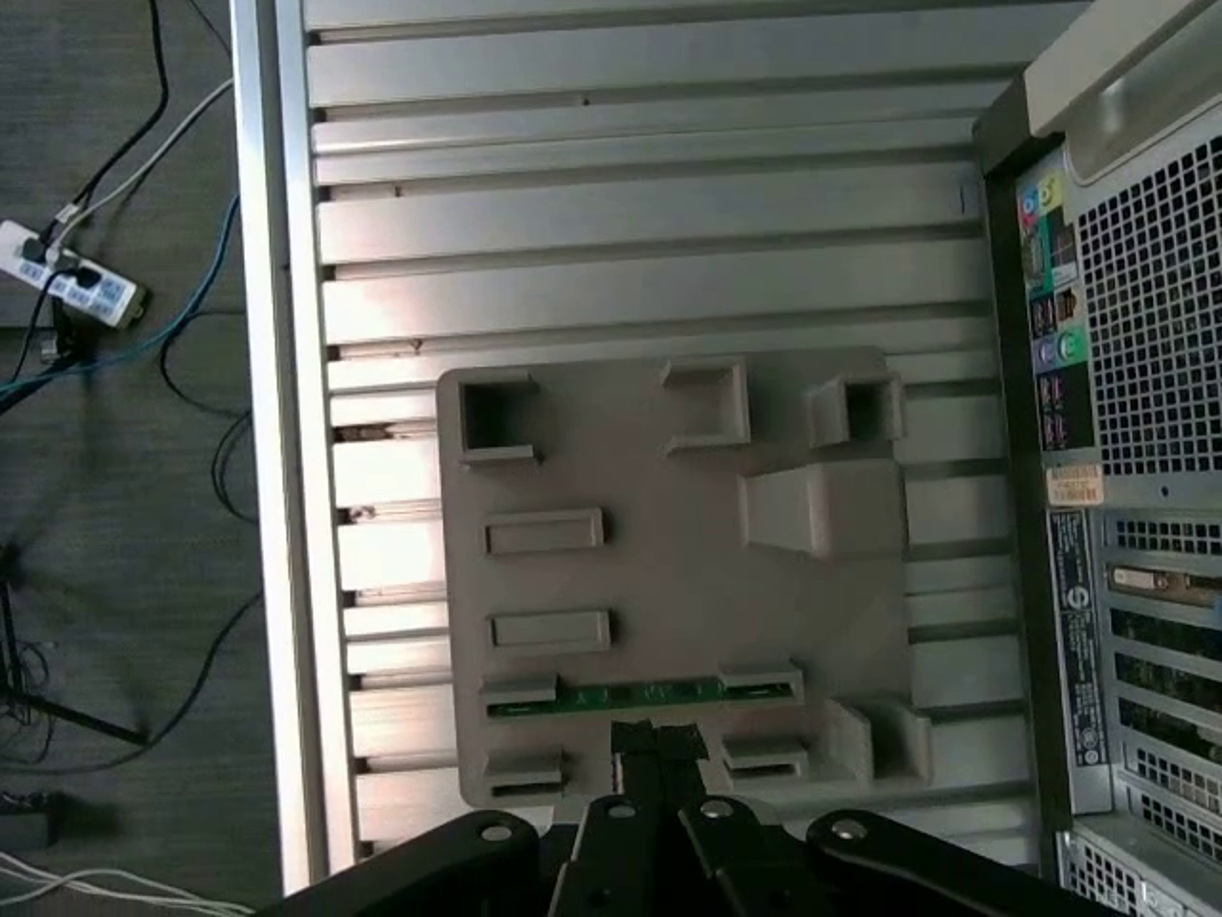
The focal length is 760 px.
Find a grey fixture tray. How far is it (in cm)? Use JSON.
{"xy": [676, 533], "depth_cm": 36.0}
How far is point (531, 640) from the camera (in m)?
0.35
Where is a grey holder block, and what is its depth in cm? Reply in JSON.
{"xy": [833, 511], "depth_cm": 22.4}
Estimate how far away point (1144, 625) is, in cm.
32.1
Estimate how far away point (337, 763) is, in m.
0.36
